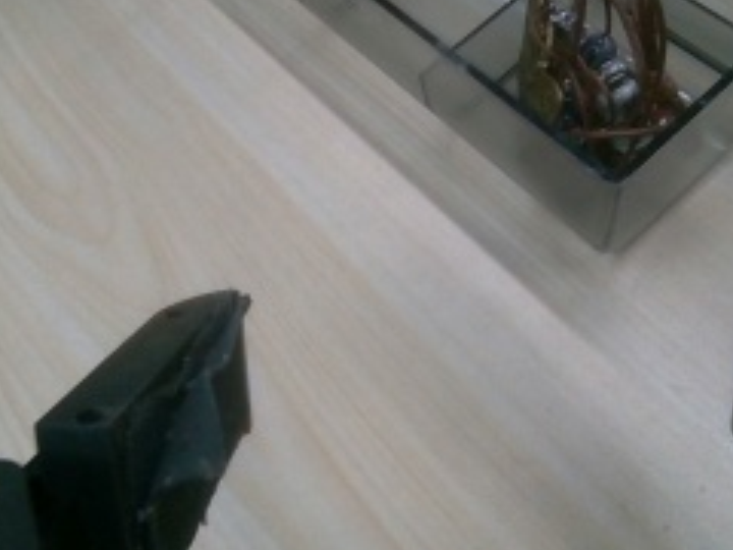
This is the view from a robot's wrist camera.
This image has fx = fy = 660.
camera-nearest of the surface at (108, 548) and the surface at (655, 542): the surface at (108, 548)
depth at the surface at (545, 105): 150 mm
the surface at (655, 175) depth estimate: 131 mm
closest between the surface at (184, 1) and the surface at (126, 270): the surface at (126, 270)
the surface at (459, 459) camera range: 152 mm
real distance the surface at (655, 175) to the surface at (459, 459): 76 mm
